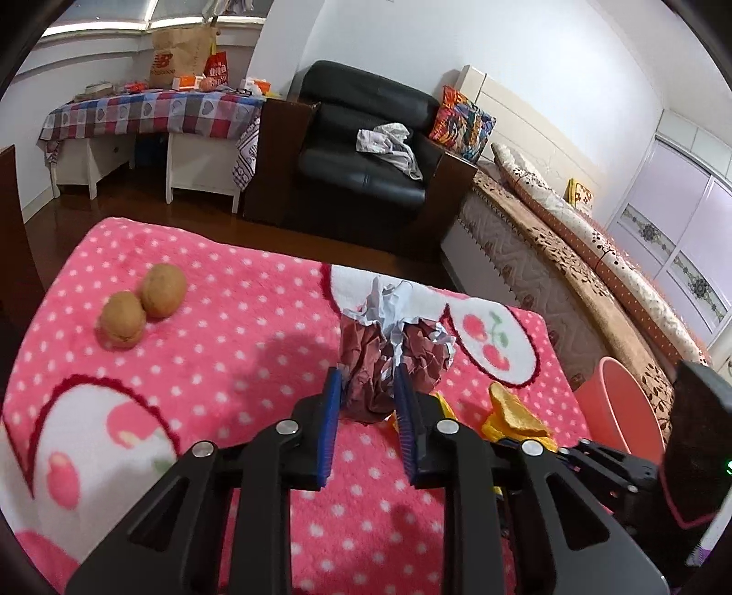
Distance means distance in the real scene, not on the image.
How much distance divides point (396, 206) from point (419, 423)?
1.129 metres

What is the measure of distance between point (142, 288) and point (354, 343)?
0.144 metres

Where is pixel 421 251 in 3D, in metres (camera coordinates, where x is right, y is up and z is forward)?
(0.255, 0.237, 1.302)

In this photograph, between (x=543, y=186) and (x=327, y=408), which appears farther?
(x=543, y=186)

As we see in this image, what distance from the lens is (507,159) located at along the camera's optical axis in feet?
4.047

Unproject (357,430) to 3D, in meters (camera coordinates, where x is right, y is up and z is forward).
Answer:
(-0.006, -0.078, 0.159)

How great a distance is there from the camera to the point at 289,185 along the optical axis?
3.306ft

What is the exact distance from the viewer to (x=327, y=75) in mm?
1124

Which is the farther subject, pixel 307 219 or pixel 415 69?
pixel 415 69

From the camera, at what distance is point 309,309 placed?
211mm

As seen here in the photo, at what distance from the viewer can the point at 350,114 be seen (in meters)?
1.195

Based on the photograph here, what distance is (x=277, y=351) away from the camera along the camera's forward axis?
0.583ft

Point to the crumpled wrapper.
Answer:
(390,361)

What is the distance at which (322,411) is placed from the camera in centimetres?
8.6

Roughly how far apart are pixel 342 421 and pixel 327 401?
3.10 inches

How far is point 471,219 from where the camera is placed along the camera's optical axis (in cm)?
111.7

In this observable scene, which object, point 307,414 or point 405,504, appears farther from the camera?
point 405,504

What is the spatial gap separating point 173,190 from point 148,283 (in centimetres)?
135.0
